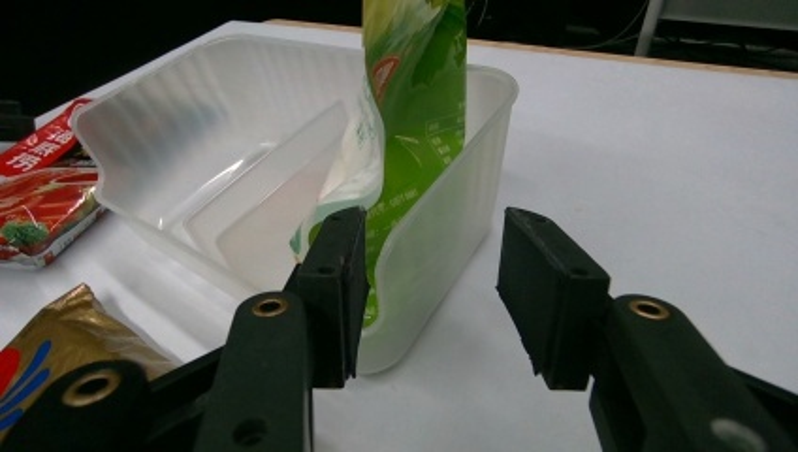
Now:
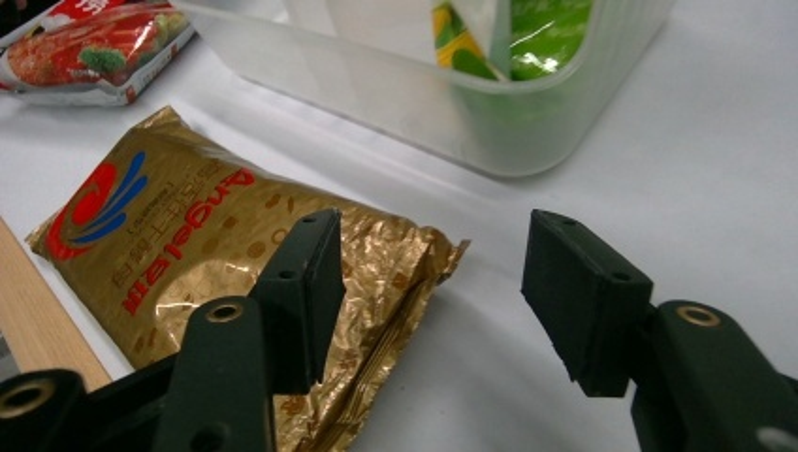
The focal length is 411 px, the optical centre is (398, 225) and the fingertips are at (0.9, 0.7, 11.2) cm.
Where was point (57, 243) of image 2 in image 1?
out of view
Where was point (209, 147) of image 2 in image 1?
[118, 336]
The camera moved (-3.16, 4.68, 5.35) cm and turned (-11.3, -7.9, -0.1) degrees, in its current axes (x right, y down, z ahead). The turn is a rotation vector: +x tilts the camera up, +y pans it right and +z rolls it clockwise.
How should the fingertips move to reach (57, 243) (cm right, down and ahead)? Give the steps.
Match in image 1: out of view, so can't triangulate
Estimated depth ≈ 17.6 cm
Right of the camera ≈ -14.8 cm
Down from the camera ≈ 0.8 cm
From the fingertips = (right, down, depth) − fingertips = (-14.8, 0.8, 17.6) − (0.9, 0.7, 11.2) = (-15.7, 0.1, 6.4) cm
Between the fingers? no
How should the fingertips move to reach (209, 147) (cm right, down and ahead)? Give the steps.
Match in image 1: (118, 336)
Lens distortion: small
With the camera's turn undone = (118, 336) rotated by (11.3, 7.9, 0.1) degrees = (201, 247)
Parallax in y = 247 − 147 = 100 px
Pixels from centre = 247 − 225 = 22 px
Depth = (focal length × move down − pixels from centre × move ahead) ÷ parallax = (411 × 4.68 − 22 × 5.35) ÷ 100 = (1923.48 − 117.7) ÷ 100 = 1805.78 ÷ 100 = 18.1 cm
Right of the camera = (x − centre x) × depth ÷ focal length = (209 − 398) × 18.1 ÷ 411 = -8.3 cm
Down from the camera = (y − centre y) × depth ÷ focal length = (147 − 225) × 18.1 ÷ 411 = -3.4 cm
From the fingertips = (right, down, depth) − fingertips = (-8.3, -3.4, 18.1) − (0.9, 0.7, 11.2) = (-9.2, -4.1, 6.9) cm
Between the fingers? no
